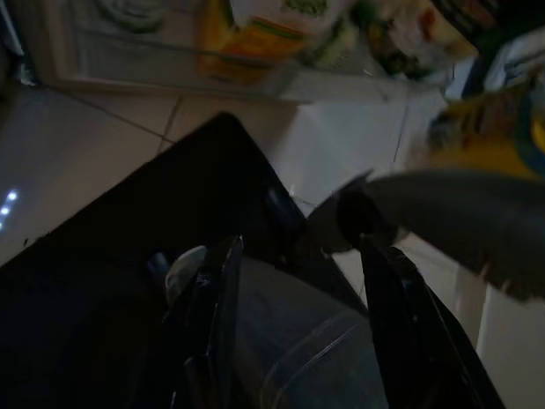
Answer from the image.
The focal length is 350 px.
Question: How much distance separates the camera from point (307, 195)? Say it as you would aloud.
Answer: eighty-four centimetres

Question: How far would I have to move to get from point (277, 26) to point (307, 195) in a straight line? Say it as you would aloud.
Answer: fifty-seven centimetres

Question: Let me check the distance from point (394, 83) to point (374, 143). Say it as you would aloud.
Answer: fifty-two centimetres

